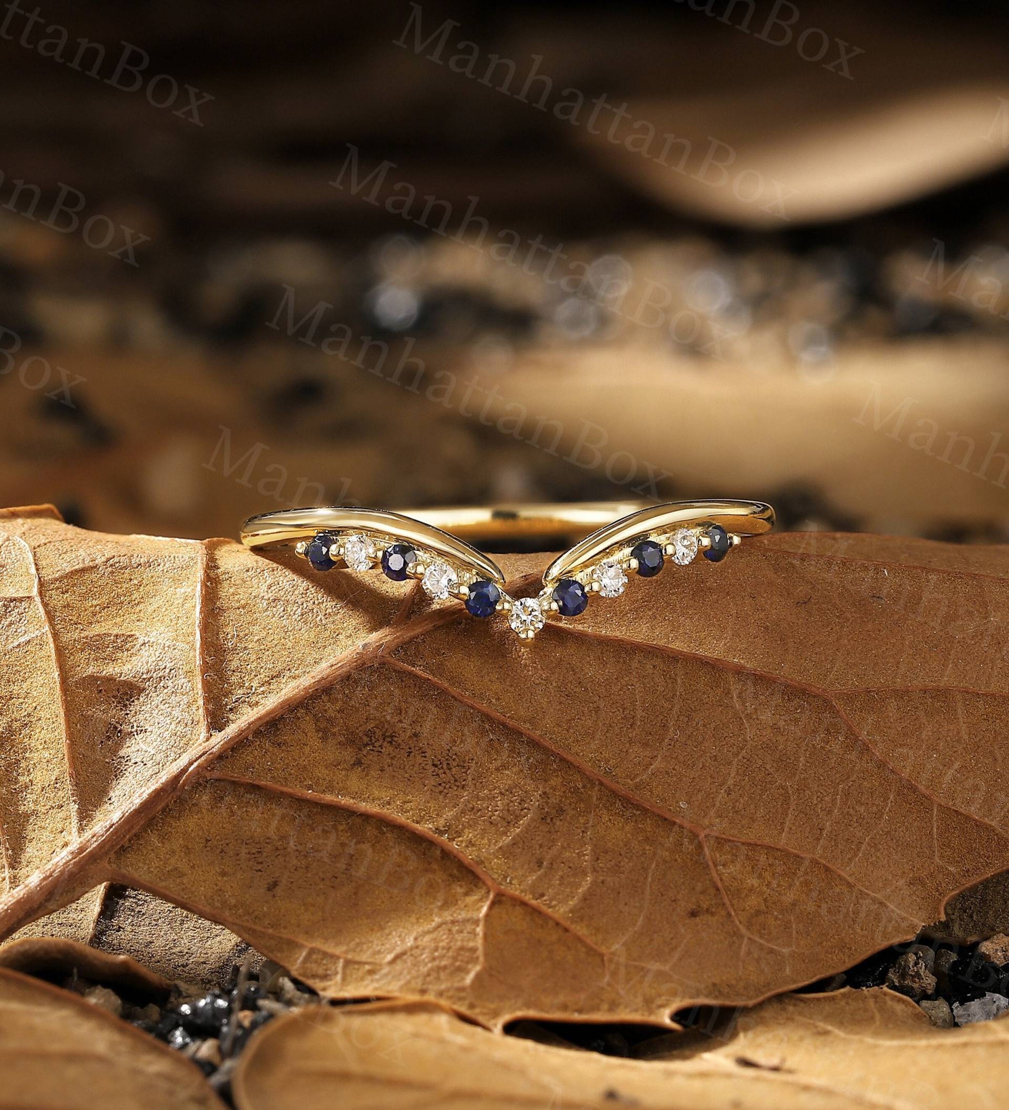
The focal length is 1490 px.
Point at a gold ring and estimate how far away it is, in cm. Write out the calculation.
Location: (482, 576)
Endpoints: (246, 545), (770, 527)
Size in the image = sqrt((770 - 246)**2 + (545 - 527)**2) = 524 px
True size ~ 1.9 cm
Distance = focal length * true size / size in the image = 1490 * 1.9 / 524 = 5.4 cm
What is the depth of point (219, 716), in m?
0.05
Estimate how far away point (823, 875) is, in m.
0.05
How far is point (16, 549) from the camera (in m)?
0.05
